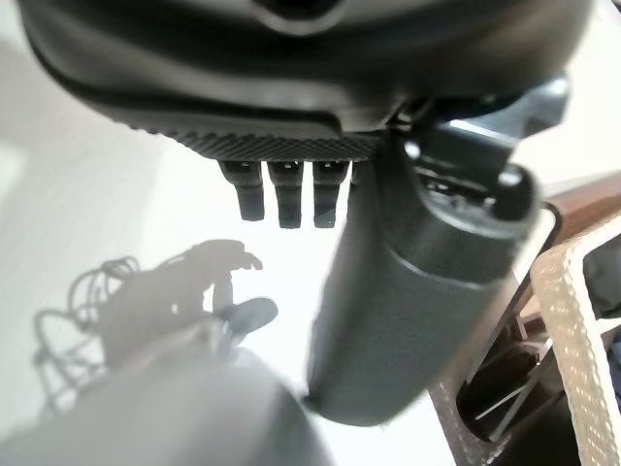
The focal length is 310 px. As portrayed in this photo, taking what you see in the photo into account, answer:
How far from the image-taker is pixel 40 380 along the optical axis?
490mm

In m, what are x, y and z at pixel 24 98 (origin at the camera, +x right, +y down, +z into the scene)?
(-0.527, -0.236, 0.556)

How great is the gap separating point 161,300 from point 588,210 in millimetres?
642

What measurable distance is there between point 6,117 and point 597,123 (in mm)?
1288

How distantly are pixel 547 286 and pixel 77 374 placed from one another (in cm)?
70.9

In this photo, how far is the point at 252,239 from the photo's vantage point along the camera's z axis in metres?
0.618

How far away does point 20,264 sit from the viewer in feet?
1.664

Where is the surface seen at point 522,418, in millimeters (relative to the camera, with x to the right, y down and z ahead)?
(432, 400, 654)

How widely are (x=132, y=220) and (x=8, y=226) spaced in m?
0.184

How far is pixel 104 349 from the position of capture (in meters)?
0.520

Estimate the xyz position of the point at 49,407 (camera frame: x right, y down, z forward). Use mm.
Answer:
(-425, 282, 491)

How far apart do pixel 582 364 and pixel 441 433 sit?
0.376m

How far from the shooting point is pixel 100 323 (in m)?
0.524

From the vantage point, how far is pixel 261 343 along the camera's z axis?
0.586 m

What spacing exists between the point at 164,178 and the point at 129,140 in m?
0.096

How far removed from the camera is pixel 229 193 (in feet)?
2.032

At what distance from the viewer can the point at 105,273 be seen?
21.24 inches

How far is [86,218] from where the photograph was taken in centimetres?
54.7
